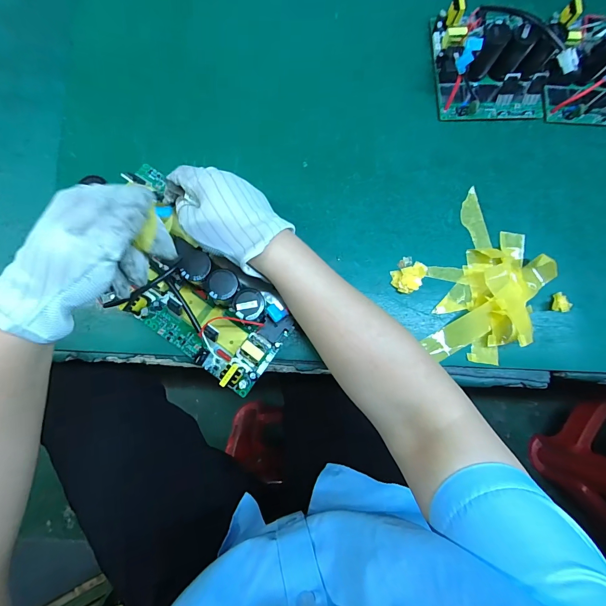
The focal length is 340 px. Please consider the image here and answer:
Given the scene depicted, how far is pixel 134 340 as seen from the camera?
357 millimetres

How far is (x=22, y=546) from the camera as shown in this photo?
2.858 feet

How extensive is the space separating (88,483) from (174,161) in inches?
15.00

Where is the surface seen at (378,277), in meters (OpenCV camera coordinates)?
(0.082, -0.029, 0.373)

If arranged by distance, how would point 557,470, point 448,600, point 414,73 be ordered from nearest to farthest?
point 448,600
point 414,73
point 557,470

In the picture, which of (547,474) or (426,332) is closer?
(426,332)

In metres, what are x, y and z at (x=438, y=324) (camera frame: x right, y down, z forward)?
(0.146, 0.022, 0.368)

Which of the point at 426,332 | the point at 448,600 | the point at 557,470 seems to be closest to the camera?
the point at 448,600

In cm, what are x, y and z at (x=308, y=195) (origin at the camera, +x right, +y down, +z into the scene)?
(0.6, -12.2, 38.4)

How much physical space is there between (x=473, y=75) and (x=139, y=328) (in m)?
0.48

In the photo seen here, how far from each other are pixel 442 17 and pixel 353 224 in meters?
0.28

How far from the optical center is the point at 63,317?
0.746 ft

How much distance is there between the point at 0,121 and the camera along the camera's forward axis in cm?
38.5

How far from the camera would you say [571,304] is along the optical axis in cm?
37.3

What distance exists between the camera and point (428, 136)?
40.0cm

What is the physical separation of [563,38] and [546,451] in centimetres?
107.5

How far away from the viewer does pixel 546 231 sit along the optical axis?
0.39m

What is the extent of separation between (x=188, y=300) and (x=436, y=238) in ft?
0.92

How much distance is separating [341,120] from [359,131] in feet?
0.08

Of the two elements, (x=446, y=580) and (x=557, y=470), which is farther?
(x=557, y=470)

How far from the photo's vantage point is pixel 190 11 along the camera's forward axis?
432 mm

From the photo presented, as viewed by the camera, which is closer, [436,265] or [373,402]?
[373,402]

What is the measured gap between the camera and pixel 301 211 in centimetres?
38.1
